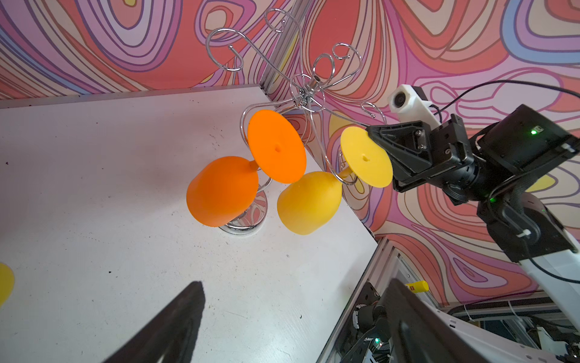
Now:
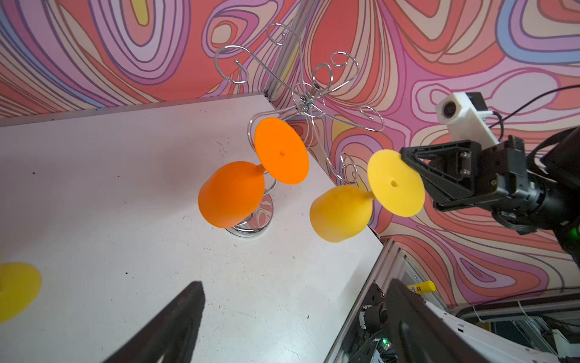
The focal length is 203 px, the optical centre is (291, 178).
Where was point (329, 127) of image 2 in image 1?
[326, 122]
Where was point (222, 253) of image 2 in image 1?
[213, 251]
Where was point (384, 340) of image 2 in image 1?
[377, 340]
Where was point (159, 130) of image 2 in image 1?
[148, 120]
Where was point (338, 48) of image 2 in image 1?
[339, 39]
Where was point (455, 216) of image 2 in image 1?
[448, 215]
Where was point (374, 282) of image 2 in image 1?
[368, 281]
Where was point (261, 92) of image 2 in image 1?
[257, 84]
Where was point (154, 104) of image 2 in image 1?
[143, 92]
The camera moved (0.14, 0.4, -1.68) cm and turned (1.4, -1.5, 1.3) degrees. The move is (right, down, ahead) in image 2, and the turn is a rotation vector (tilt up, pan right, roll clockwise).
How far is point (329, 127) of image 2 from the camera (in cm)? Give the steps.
Match in image 1: (326, 122)
Lens distortion: small
With the camera's turn undone = (326, 122) rotated by (-1.4, 1.5, -1.3) degrees = (330, 126)
Disparity in x = 330 - 329 = 1 px, too small to triangulate
Depth by eye ≈ 75.9 cm
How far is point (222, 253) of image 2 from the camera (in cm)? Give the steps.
Match in image 1: (213, 251)
Lens distortion: small
With the camera's turn undone = (213, 251) rotated by (-1.4, 1.5, -1.3) degrees = (220, 258)
Disparity in y = 258 - 253 = 5 px, too small to triangulate
Depth by eye ≈ 44.0 cm
